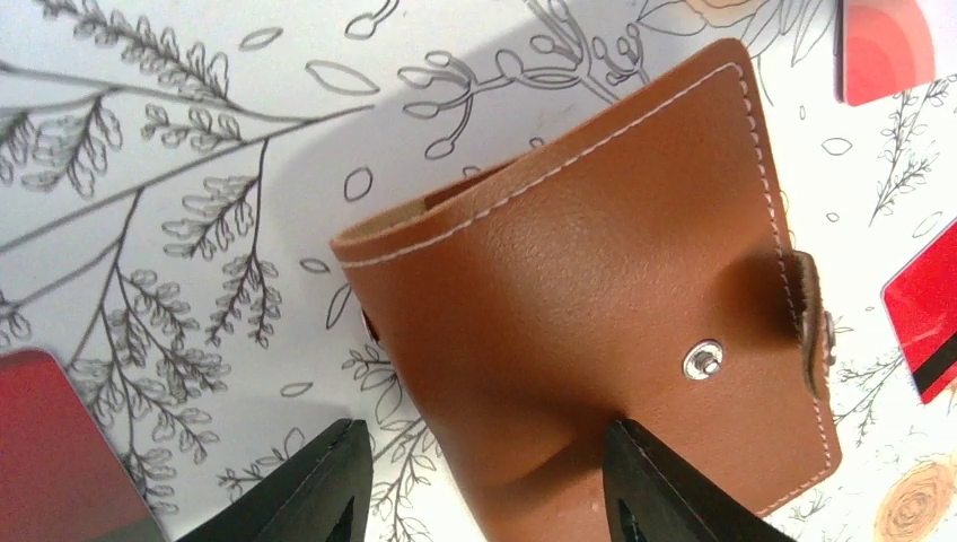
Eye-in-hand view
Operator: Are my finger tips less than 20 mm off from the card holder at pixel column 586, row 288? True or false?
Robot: False.
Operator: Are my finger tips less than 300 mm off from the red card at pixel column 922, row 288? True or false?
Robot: True.
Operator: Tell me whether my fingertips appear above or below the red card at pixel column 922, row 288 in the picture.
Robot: Below.
